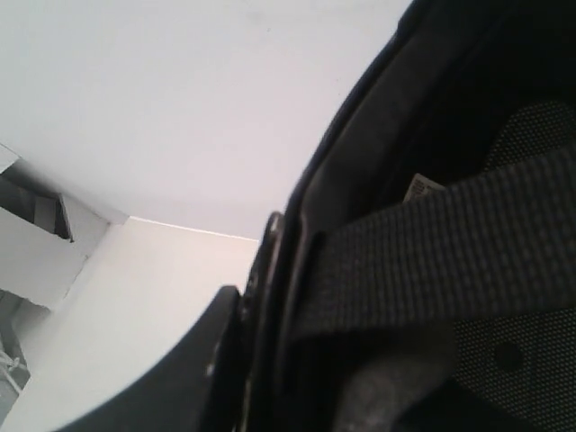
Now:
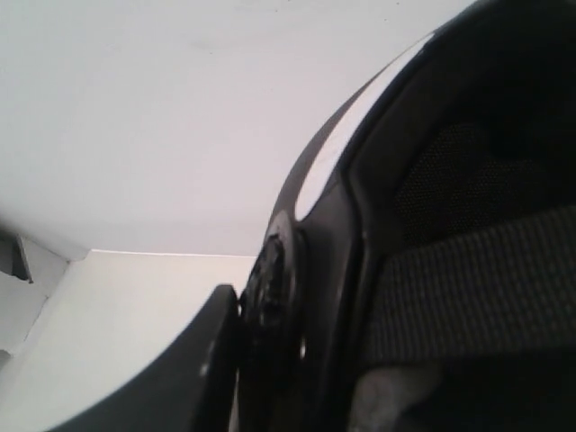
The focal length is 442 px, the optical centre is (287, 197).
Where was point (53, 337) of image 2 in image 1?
[90, 301]
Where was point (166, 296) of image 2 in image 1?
[202, 276]
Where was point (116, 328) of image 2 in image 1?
[151, 303]
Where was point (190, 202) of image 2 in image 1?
[232, 186]
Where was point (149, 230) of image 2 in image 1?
[189, 206]
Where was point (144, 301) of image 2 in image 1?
[180, 279]
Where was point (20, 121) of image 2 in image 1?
[52, 84]
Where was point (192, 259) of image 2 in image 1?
[231, 240]
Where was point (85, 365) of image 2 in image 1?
[118, 337]
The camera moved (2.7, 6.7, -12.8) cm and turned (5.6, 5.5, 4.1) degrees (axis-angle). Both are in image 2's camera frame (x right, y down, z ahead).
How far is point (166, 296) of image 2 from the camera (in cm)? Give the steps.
Same point in image 1: (202, 276)
Lens distortion: small
Without the rotation = (202, 276) rotated by (-5.6, -5.5, -4.1) degrees = (162, 332)
Disparity in y = 332 − 296 = 36 px
Pixels from centre = 332 − 197 = 135 px
Depth = (focal length × move down − pixels from centre × move ahead) ÷ disparity = (442 × 6.7 − 135 × (-12.8)) ÷ 36 = (2961.4 − (-1728)) ÷ 36 = 4689.4 ÷ 36 = 130.3 cm
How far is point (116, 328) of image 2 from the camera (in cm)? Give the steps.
Same point in image 1: (151, 303)
Lens distortion: small
Without the rotation = (151, 303) rotated by (-5.6, -5.5, -4.1) degrees = (108, 366)
Disparity in y = 366 − 328 = 38 px
Pixels from centre = 366 − 197 = 169 px
Depth = (focal length × move down − pixels from centre × move ahead) ÷ disparity = (442 × 6.7 − 169 × (-12.8)) ÷ 38 = (2961.4 − (-2163.2)) ÷ 38 = 5124.6 ÷ 38 = 134.9 cm
